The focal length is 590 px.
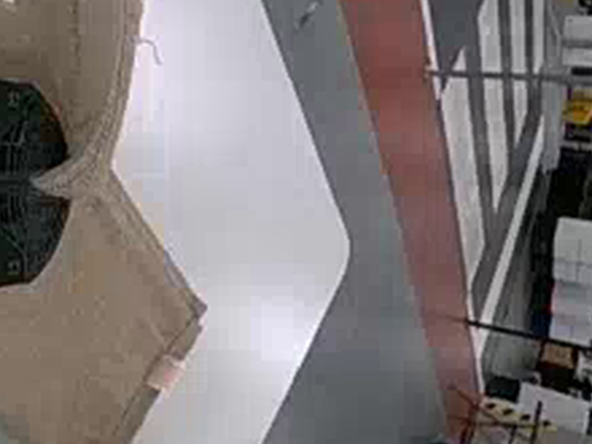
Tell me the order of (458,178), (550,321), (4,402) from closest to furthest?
(4,402) < (458,178) < (550,321)

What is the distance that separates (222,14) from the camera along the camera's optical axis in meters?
0.493

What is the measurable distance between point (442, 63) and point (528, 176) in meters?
3.755

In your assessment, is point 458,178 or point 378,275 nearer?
point 378,275

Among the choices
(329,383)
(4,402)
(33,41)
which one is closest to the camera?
(33,41)

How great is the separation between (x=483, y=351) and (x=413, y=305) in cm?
257.2

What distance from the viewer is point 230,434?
0.624m

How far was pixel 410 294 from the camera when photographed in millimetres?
3853

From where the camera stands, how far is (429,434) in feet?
16.177

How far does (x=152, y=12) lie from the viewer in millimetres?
421

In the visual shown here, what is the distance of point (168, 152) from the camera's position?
0.464 metres

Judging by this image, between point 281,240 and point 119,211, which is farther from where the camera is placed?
point 281,240

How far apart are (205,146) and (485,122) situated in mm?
4621

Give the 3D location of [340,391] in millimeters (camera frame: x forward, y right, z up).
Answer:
(3096, 225, -874)

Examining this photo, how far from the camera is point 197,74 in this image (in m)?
0.479

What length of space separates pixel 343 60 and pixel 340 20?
0.178 m

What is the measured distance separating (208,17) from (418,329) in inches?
152.71

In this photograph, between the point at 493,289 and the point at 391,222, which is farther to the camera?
the point at 493,289

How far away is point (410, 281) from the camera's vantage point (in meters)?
3.805

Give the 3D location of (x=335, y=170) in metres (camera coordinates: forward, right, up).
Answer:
(2.627, 0.172, 0.233)

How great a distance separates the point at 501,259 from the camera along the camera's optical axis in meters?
6.257

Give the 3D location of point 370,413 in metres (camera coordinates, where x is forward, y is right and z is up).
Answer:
(3.568, 0.434, -1.132)

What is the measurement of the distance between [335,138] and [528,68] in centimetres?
407.9
